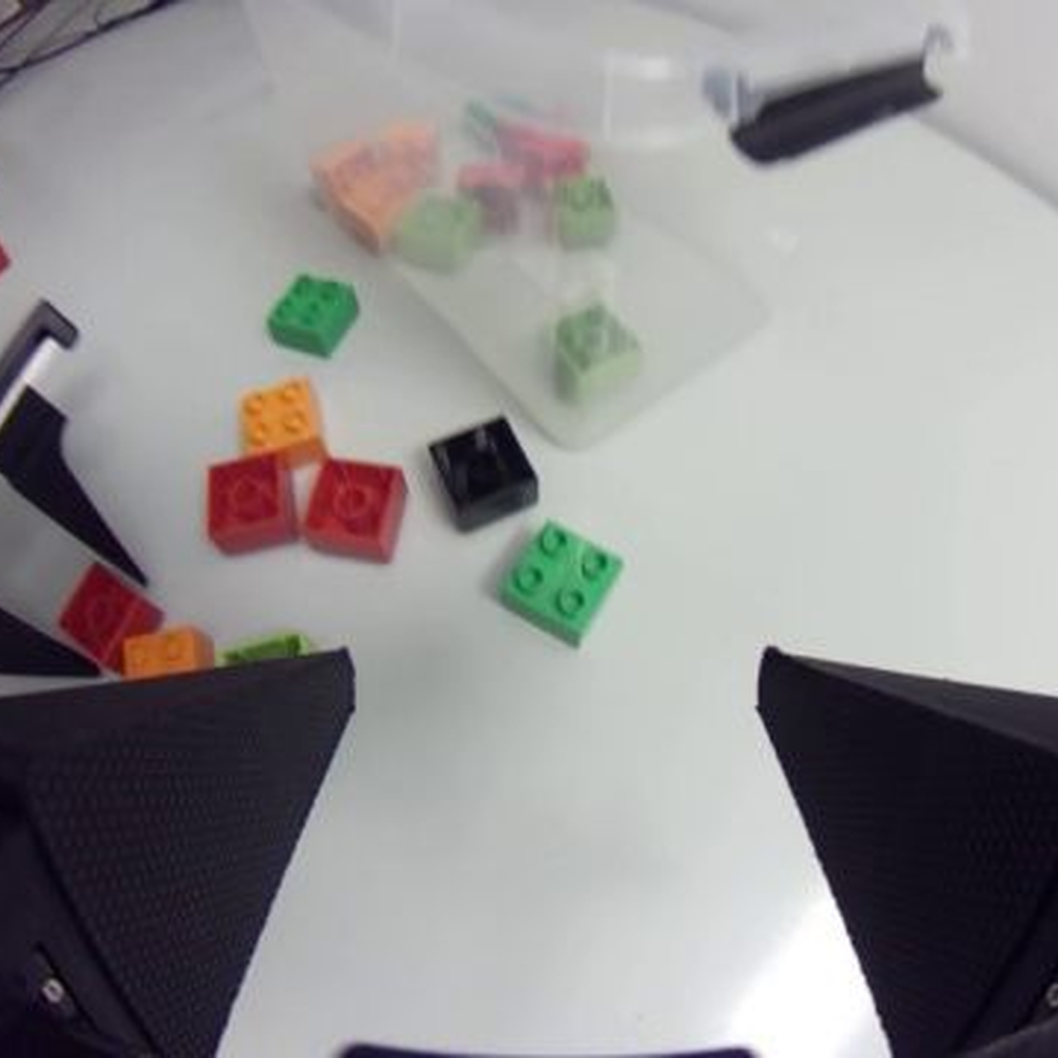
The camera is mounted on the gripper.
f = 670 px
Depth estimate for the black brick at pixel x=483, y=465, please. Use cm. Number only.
24.8
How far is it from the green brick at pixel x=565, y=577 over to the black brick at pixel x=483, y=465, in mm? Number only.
54
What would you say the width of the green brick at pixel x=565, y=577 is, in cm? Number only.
3.4
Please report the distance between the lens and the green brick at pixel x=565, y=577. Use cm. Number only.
22.7
